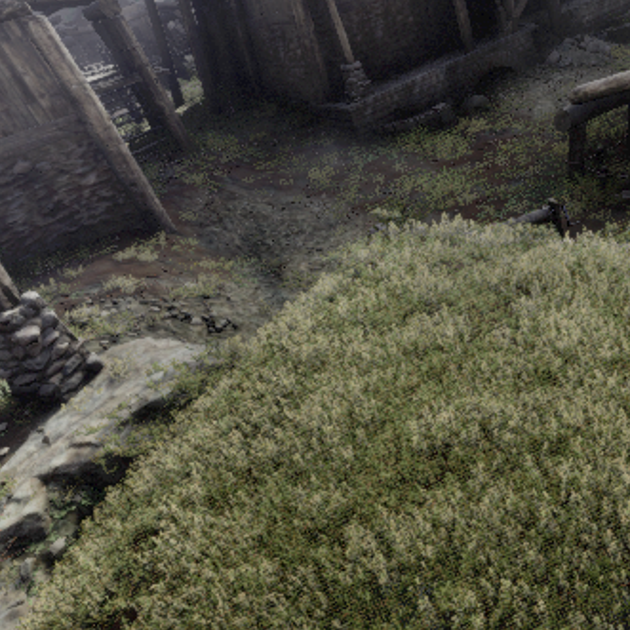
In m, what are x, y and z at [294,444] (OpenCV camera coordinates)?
(-0.11, 0.97, 5.13)

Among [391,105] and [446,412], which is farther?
[391,105]

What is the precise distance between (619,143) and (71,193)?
44.2ft

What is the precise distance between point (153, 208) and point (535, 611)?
12.6m

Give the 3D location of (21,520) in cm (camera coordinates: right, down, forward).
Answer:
(-275, 190, 706)

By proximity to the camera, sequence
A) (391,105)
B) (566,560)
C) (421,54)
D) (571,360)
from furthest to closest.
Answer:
1. (421,54)
2. (391,105)
3. (571,360)
4. (566,560)

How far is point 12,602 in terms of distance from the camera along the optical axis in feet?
21.2

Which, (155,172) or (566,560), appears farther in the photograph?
(155,172)

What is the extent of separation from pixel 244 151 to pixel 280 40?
5016mm

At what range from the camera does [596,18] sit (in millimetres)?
21577

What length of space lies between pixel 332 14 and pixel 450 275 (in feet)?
49.1

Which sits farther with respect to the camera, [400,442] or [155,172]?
[155,172]

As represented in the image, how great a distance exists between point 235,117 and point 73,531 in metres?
18.9

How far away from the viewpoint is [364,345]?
5.92 metres

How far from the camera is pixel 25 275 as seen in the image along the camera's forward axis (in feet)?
44.2

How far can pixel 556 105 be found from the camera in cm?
1827

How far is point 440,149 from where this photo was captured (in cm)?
1703

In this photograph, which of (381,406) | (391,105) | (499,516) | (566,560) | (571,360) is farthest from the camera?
(391,105)

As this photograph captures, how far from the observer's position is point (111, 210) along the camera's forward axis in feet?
46.8

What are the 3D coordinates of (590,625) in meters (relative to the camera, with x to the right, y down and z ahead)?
(1.47, 1.61, 3.31)

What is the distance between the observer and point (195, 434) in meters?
6.15

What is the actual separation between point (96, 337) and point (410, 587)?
24.6 ft

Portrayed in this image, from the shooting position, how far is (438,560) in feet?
13.0
